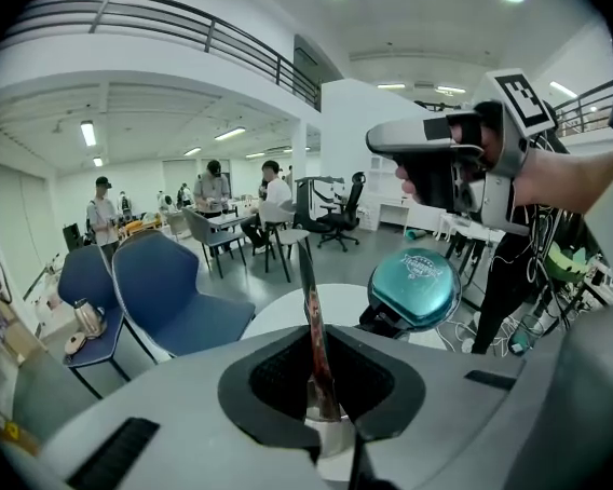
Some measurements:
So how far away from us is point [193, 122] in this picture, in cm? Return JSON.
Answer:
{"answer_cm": 314}
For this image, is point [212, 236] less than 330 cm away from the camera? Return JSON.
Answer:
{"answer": true}
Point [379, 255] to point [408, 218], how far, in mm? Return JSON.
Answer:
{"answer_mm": 1877}
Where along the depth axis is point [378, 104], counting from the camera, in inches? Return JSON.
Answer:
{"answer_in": 124}
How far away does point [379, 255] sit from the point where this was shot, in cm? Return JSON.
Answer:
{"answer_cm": 258}
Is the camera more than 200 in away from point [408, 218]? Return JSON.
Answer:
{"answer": false}
